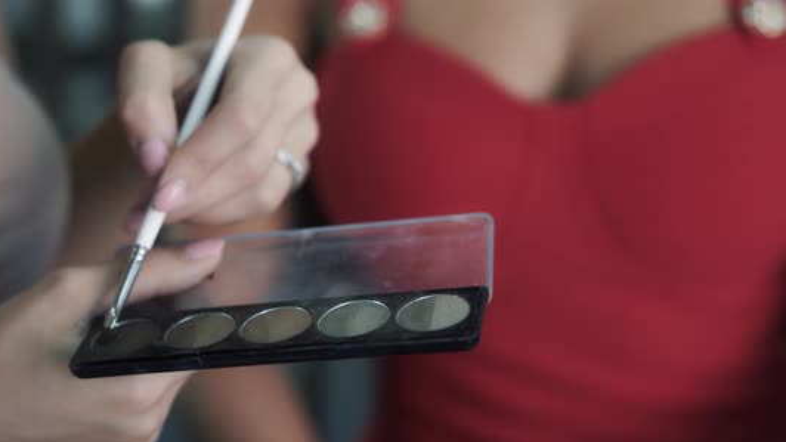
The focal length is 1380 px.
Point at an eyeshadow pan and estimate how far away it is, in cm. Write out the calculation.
Position in the image: (433, 312)
Endpoints: (396, 320), (470, 306)
Apparent span = sqrt((470 - 396)^2 + (320 - 306)^2) = 75 px
Actual span: about 2.4 cm
Depth = focal length * actual span / apparent span = 1380 * 2.4 / 75 = 44.2 cm
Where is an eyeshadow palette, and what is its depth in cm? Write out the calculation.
Position in the image: (313, 300)
Endpoints: (77, 351), (491, 265)
Apparent span = sqrt((491 - 77)^2 + (351 - 265)^2) = 423 px
Actual span: about 14.5 cm
Depth = focal length * actual span / apparent span = 1380 * 14.5 / 423 = 47.3 cm
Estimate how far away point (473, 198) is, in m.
0.724
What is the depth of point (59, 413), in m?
0.484
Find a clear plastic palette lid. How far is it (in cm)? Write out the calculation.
Position in the image: (350, 260)
Endpoints: (176, 299), (492, 246)
Apparent span = sqrt((492 - 176)^2 + (299 - 246)^2) = 320 px
Actual span: about 11.9 cm
Depth = focal length * actual span / apparent span = 1380 * 11.9 / 320 = 51.3 cm
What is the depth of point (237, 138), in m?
0.505
